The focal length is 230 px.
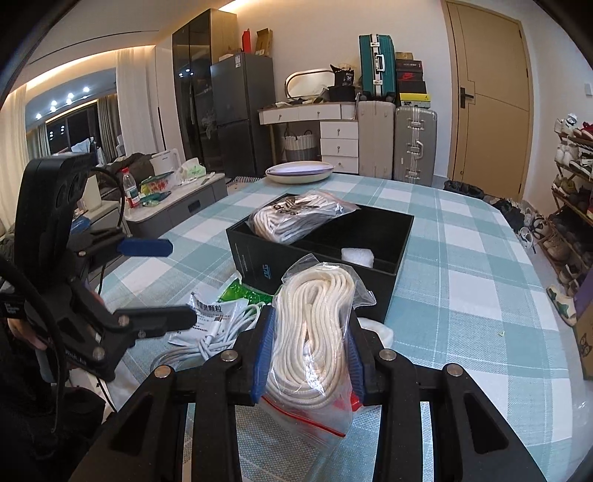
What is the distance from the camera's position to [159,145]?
265.9 centimetres

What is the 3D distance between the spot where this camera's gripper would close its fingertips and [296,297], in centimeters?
1.7

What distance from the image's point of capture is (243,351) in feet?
0.28

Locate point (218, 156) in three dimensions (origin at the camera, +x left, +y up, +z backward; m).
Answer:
(1.106, 1.240, -2.468)

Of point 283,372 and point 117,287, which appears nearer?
point 283,372

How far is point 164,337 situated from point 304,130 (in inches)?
95.89

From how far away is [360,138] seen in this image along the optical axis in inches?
66.77

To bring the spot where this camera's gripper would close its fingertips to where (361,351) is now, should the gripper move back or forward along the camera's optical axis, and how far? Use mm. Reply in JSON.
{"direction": "back", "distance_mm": 45}

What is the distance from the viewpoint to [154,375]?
0.202 feet

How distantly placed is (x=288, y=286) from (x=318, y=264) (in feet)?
0.08

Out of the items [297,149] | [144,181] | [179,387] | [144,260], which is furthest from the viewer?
[297,149]

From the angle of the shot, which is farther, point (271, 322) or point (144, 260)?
point (144, 260)

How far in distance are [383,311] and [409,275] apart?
0.11 meters

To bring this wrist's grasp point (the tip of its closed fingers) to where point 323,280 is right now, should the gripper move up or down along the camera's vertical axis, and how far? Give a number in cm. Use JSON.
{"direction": "up", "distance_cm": 2.3}

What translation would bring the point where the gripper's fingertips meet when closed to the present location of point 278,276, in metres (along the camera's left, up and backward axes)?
(0.030, 0.016, -0.097)

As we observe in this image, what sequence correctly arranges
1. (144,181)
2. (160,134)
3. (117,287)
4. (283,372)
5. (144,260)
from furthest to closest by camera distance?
(160,134), (144,181), (144,260), (117,287), (283,372)

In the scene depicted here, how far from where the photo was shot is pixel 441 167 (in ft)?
6.25

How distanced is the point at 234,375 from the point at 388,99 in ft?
6.62

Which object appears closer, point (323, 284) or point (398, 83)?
point (323, 284)

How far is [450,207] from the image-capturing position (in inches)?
17.36

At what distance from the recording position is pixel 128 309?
0.321 ft

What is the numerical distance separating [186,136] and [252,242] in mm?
3232

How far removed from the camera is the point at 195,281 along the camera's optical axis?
0.28 metres

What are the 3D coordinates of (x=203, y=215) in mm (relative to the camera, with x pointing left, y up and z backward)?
(229, 89, -458)

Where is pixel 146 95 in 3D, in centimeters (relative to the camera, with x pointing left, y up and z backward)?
(246.5, 246.6, -212.7)

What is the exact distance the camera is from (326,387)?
0.09 metres

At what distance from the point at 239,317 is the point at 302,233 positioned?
0.343 feet
